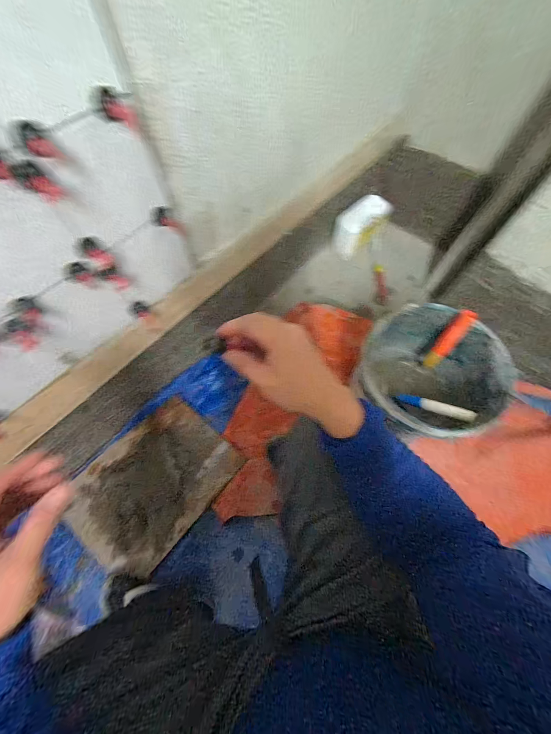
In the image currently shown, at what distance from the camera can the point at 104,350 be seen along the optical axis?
55.0cm

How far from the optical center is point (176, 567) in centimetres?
69.0

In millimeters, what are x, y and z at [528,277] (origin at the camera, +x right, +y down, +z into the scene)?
(658, -233, 710)

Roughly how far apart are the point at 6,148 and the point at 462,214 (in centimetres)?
111.4

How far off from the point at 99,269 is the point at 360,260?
0.920 meters

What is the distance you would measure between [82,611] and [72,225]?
0.860 m

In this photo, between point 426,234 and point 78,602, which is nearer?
point 78,602

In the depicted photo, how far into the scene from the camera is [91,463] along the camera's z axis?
29.22 inches

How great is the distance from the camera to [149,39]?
0.322 meters

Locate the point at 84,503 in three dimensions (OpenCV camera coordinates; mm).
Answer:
(-505, 360, 720)

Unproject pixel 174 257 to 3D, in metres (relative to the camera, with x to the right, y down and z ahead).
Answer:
(-0.197, -0.215, 0.535)

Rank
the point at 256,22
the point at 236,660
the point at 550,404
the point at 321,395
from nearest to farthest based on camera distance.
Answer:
the point at 321,395 < the point at 256,22 < the point at 236,660 < the point at 550,404

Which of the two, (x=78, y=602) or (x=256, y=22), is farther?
(x=78, y=602)

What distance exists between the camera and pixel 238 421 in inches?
33.00

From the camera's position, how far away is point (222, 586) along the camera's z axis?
681 mm

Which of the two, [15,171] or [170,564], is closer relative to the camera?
[15,171]

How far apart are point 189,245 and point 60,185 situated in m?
0.240

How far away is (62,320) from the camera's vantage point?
442 millimetres

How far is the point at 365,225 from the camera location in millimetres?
1040

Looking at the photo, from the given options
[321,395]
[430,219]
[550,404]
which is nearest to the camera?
[321,395]

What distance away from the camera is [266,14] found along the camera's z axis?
42.7 centimetres

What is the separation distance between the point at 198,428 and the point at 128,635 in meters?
0.556

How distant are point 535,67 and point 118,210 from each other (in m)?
0.973
